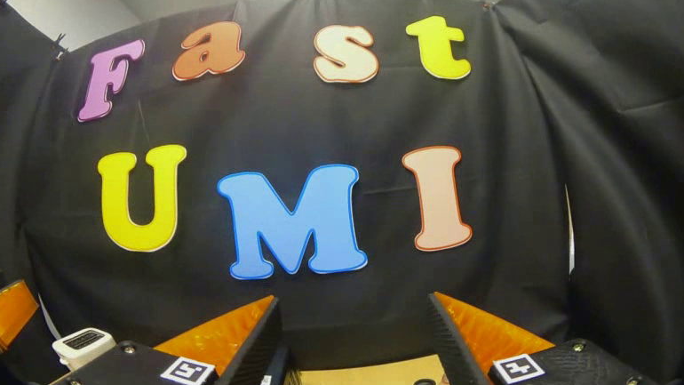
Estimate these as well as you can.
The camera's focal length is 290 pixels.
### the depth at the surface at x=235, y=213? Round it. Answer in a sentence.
The surface at x=235, y=213 sits about 64 centimetres away.

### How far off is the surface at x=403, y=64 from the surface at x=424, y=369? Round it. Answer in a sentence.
That's roughly 92 centimetres.

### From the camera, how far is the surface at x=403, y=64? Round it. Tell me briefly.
Maybe 69 centimetres.

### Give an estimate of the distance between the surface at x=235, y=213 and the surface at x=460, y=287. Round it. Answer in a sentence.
It's about 60 centimetres.

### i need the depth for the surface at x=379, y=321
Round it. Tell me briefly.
Approximately 64 centimetres.

